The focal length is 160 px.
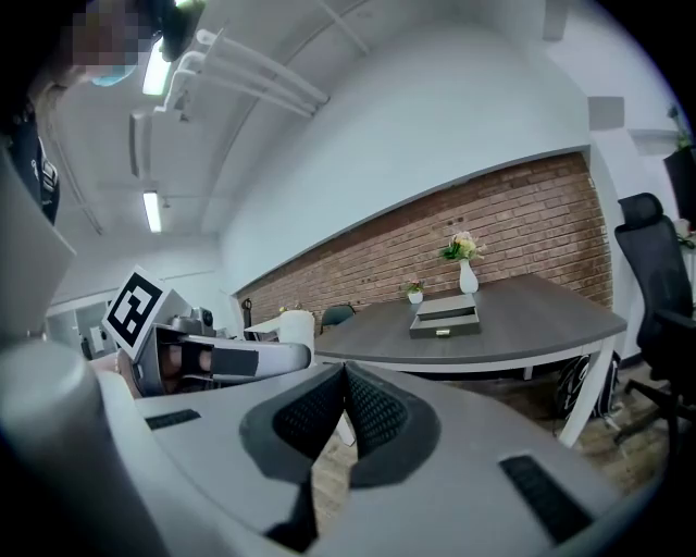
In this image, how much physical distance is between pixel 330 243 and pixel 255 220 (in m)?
1.376

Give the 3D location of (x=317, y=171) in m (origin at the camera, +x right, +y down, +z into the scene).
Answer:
(-0.287, -1.000, 1.352)

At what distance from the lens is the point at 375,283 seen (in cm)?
135.4

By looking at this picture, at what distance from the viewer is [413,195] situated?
95.0 cm

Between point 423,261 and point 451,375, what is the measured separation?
34.92 inches

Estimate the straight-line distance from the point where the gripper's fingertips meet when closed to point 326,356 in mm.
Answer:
610

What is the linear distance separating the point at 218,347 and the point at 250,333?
7.676 ft

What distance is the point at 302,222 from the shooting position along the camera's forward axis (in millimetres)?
1552

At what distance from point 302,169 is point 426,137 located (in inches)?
46.03

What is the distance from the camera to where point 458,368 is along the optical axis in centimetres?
34.4

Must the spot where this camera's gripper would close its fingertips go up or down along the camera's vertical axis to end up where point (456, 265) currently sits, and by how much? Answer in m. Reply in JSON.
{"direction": "up", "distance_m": 0.141}

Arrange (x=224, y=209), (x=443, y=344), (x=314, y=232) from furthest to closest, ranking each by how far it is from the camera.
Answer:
(x=224, y=209) > (x=314, y=232) > (x=443, y=344)

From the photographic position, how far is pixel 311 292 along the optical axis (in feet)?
5.981

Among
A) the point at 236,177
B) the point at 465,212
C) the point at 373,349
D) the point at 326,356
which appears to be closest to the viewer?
the point at 373,349

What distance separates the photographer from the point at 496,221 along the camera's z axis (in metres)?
0.788

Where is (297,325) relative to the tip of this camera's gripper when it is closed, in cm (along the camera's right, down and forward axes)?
(-4.4, -0.6, 5.2)

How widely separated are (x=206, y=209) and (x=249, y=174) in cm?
126.9

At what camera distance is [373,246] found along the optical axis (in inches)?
51.68

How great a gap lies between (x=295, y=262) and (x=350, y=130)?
1479 mm

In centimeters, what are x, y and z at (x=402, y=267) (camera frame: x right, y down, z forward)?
(41.5, -9.1, 120.4)

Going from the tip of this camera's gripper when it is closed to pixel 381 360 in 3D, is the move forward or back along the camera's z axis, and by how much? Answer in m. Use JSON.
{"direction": "forward", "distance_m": 0.384}

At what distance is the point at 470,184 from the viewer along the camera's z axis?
32.78 inches

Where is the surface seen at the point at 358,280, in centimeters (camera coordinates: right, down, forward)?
(9.2, 0.9, 145.1)

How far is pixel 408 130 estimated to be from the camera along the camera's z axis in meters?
0.861

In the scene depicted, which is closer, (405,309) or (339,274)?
(405,309)

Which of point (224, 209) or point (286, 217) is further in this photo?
point (224, 209)
